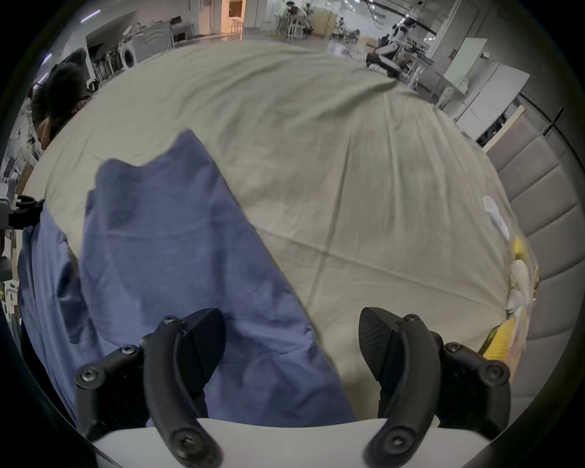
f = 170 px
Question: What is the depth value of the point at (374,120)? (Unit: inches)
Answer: Measured from the camera, the point at (374,120) is 7.8in away.

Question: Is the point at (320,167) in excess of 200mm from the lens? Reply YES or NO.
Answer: NO

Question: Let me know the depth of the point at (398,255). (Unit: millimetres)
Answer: The distance between the lens and the point at (398,255) is 125mm.

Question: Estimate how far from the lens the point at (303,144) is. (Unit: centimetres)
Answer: The point at (303,144) is at a depth of 15.2cm.

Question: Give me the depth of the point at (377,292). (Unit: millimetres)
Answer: Seen from the camera, the point at (377,292) lies at a depth of 112mm.

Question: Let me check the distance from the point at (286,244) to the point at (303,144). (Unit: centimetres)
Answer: In the real scene, the point at (286,244) and the point at (303,144) are separated by 10.1cm, point to point.

